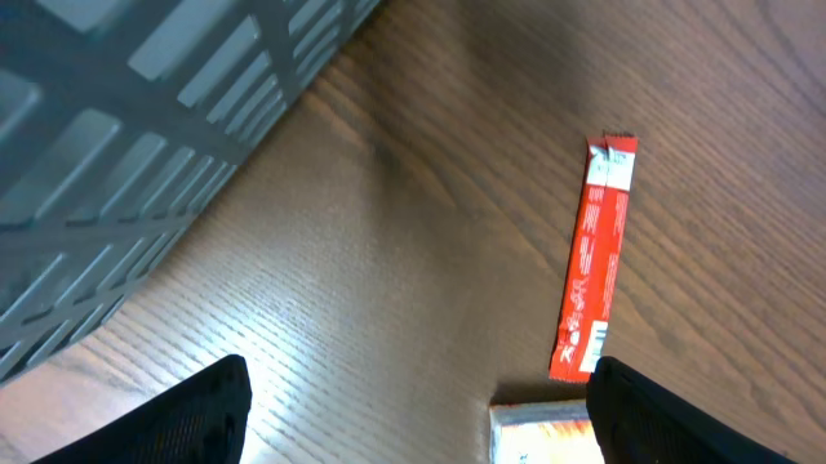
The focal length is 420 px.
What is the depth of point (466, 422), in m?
0.26
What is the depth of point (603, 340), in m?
0.26
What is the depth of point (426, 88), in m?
0.25
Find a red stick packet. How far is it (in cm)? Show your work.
Position in the image: (612, 148)
Endpoints: (573, 382), (614, 135)
Apparent size = sqrt((614 - 573)^2 + (382 - 135)^2) = 250 px
Real size: about 15.8 cm
Depth = focal length * real size / apparent size = 420 * 15.8 / 250 = 26.5 cm
